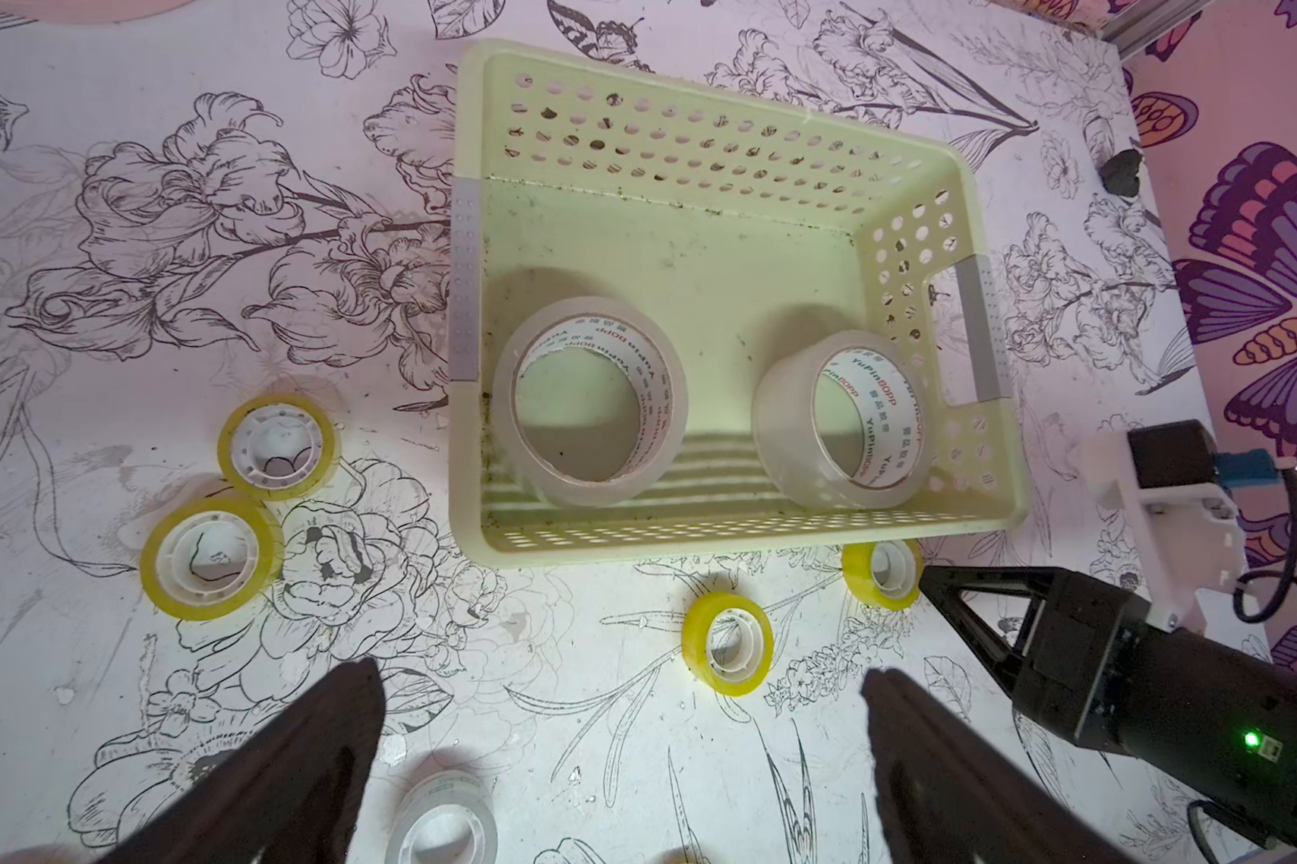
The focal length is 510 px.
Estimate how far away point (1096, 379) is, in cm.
44.1
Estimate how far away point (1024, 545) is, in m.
0.38
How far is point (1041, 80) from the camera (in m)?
0.50
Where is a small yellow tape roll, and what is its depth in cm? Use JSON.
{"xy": [734, 671], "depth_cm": 28.0}
